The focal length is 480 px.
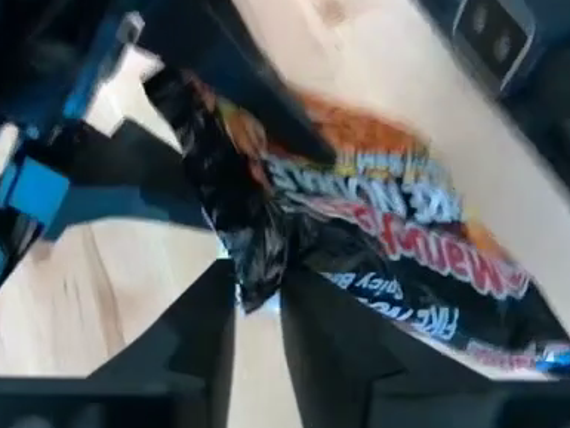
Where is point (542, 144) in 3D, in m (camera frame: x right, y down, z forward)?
(0.120, -0.033, 0.242)

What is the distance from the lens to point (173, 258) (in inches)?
9.60

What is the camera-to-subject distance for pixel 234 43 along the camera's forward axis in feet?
0.428

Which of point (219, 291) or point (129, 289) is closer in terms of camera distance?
point (219, 291)

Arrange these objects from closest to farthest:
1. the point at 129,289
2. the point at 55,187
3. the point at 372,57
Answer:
the point at 55,187 → the point at 129,289 → the point at 372,57

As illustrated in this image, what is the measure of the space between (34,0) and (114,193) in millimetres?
60

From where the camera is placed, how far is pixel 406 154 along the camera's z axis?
17.8cm

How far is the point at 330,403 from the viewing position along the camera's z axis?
76 millimetres

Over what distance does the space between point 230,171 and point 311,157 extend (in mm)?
31

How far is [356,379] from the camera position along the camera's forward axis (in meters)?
0.067

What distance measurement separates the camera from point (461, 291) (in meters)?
0.155

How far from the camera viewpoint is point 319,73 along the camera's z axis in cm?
27.3

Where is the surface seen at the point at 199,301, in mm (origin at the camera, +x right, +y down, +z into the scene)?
(-15, 15, 80)

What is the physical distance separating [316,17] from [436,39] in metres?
0.069

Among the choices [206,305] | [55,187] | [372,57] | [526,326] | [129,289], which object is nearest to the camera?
[206,305]

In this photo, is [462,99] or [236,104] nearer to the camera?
[236,104]

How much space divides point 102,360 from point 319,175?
6.06 inches

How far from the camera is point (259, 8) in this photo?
294 mm

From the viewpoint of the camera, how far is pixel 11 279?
0.820 ft

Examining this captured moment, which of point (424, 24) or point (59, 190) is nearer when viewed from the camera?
point (59, 190)

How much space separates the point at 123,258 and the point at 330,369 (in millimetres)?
194

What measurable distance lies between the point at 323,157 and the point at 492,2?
12.8 centimetres

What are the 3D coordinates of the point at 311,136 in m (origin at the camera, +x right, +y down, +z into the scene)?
(0.007, -0.023, 0.147)
